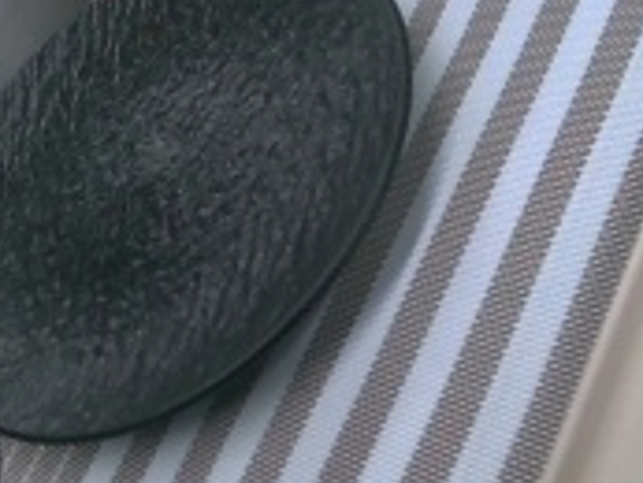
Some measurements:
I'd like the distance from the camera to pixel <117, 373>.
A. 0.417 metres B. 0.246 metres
B.
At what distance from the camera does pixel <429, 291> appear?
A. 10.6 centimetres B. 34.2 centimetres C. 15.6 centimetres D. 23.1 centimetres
D.
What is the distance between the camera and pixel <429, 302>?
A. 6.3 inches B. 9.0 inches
B.
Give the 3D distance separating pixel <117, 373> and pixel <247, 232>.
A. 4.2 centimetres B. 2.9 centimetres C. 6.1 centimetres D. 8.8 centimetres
C.
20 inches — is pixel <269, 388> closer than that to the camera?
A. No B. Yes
B.
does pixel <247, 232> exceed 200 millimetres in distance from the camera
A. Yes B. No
A.
